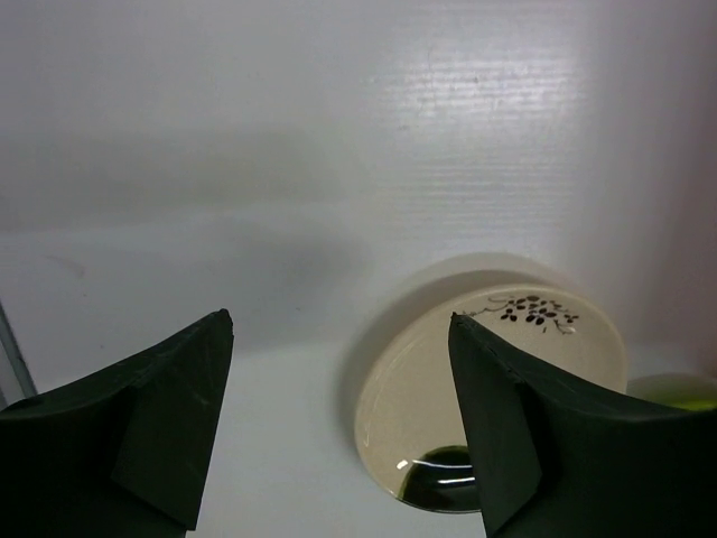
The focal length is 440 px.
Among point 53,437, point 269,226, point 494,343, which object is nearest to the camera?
point 53,437

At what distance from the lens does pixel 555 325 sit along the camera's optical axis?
234mm

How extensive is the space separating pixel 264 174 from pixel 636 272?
0.645 ft

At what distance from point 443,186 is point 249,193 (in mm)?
85

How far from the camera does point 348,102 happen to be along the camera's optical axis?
178 mm

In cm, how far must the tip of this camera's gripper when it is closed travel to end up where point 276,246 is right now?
6.4

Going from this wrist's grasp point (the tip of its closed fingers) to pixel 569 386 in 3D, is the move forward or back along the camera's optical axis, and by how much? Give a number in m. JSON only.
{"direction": "back", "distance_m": 0.065}

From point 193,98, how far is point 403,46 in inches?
3.34

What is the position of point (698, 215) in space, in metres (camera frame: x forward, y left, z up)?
(0.223, -0.172, 0.028)

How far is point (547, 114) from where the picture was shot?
0.629 feet

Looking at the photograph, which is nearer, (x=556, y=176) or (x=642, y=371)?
(x=556, y=176)

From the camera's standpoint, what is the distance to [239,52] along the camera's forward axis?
6.50 inches

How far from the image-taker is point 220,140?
0.176 meters

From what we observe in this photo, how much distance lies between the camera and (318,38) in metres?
0.167

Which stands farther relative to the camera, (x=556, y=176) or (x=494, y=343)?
(x=556, y=176)

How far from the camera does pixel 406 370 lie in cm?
23.4

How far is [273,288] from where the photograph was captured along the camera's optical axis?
0.670 feet

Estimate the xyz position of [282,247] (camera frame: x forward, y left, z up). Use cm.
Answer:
(19.7, 3.6, 1.0)

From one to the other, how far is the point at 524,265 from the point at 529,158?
0.053 metres

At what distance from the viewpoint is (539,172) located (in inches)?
7.92

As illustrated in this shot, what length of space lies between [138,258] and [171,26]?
0.094 meters

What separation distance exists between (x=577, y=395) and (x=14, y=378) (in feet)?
0.788

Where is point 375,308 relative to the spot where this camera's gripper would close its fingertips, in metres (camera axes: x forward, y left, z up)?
(0.067, -0.013, -0.001)

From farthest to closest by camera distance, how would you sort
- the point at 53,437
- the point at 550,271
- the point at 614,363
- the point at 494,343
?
1. the point at 614,363
2. the point at 550,271
3. the point at 494,343
4. the point at 53,437

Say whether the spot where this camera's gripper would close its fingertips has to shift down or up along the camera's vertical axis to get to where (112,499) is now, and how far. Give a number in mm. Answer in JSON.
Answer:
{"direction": "down", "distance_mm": 22}

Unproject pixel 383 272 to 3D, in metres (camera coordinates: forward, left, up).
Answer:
(0.210, -0.010, -0.002)

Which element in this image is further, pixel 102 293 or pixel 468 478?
pixel 468 478
